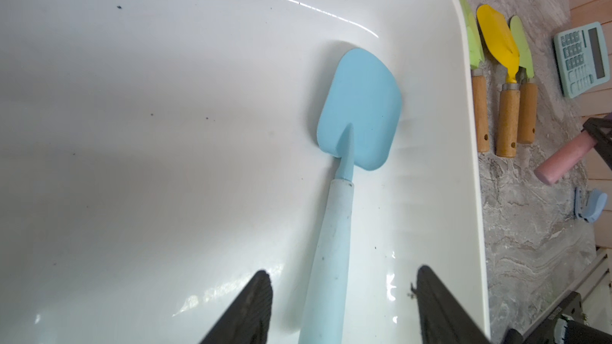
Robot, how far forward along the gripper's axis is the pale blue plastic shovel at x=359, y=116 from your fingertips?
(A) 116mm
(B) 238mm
(A)

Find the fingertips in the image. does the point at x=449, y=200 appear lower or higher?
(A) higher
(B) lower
(A)

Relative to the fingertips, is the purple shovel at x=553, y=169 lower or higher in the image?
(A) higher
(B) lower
(A)

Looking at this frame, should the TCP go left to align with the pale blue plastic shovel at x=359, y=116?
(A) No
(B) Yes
(A)

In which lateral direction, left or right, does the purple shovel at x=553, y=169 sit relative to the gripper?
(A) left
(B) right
(B)

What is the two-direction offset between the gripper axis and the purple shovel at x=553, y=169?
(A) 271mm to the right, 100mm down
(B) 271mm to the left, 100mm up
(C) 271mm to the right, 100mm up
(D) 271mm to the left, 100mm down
(A)

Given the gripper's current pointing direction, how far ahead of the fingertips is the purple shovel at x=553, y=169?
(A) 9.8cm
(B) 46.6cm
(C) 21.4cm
(C)

